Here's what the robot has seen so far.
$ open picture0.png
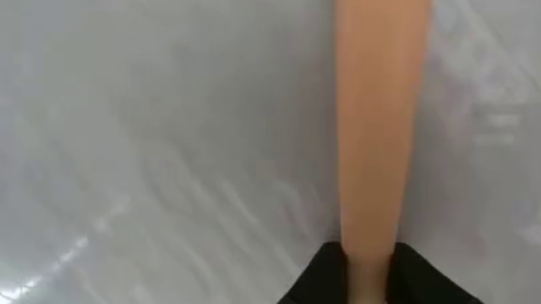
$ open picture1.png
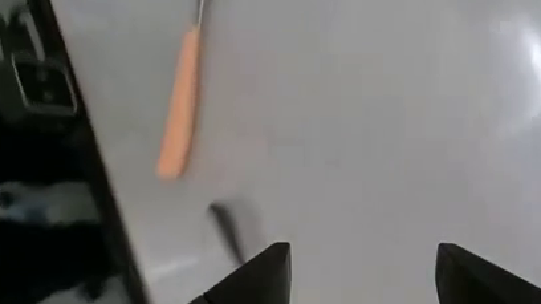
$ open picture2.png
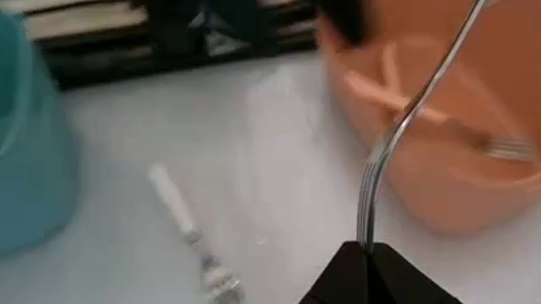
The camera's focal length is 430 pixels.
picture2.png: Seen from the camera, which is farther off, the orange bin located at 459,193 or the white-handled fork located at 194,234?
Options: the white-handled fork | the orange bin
the white-handled fork
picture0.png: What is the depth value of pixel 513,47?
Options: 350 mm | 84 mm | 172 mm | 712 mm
84 mm
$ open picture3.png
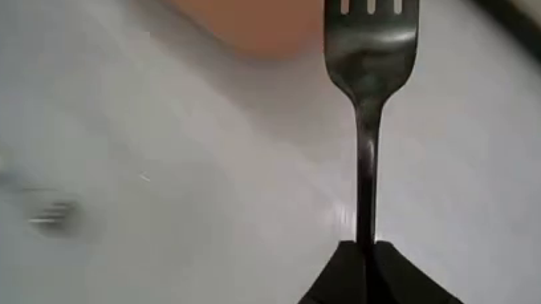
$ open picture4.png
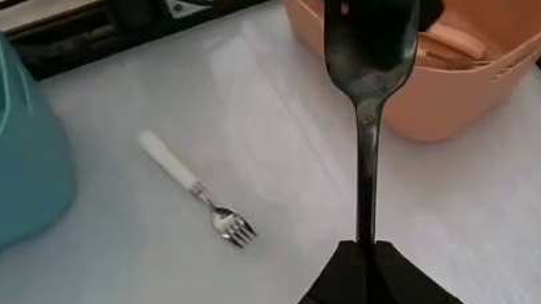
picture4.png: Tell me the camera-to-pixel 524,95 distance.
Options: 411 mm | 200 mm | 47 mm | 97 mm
411 mm
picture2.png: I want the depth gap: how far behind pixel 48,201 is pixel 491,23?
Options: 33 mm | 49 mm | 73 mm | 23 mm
73 mm
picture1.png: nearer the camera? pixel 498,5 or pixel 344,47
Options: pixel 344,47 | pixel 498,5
pixel 498,5
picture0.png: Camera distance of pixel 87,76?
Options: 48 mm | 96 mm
96 mm
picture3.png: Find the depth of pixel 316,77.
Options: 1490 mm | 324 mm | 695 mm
324 mm
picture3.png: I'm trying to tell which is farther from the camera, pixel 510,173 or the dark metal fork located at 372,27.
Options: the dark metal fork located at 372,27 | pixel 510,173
pixel 510,173
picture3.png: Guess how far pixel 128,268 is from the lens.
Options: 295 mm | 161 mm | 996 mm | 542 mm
295 mm
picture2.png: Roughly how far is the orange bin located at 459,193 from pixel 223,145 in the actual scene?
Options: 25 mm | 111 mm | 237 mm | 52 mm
237 mm
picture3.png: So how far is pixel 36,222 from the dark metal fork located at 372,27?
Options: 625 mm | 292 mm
292 mm
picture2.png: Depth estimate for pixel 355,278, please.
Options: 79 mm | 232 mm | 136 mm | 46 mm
79 mm
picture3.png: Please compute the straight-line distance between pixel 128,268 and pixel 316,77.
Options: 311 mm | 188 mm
188 mm
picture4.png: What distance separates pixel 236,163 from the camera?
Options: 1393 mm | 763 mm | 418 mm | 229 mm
418 mm
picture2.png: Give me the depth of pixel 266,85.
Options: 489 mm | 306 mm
489 mm
